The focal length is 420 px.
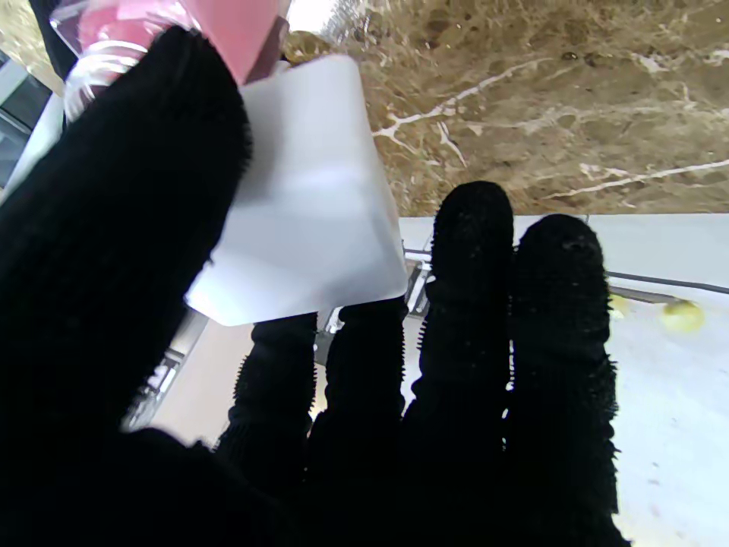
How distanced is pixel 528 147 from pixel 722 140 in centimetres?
15.4

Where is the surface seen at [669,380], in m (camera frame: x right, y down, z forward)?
(0.338, 0.120, 0.489)

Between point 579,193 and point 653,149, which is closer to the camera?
point 653,149

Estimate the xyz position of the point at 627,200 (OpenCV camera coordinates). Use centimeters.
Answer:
(28.6, -7.9, 48.0)

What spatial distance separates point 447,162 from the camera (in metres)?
0.517

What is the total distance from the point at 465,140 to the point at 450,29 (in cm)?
13.0

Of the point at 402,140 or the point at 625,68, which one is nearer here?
the point at 625,68

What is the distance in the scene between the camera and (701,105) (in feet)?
1.168

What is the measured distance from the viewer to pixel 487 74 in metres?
0.393

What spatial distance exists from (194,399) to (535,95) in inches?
28.04

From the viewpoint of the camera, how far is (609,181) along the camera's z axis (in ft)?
1.512

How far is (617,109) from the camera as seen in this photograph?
38.3 cm

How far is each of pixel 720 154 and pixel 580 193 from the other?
0.124 m

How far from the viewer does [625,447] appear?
46.3 centimetres

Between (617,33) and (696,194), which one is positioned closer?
(617,33)

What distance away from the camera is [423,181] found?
1.861ft

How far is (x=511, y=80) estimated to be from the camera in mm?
391

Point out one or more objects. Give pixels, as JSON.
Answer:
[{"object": "lid", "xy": [307, 197]}]
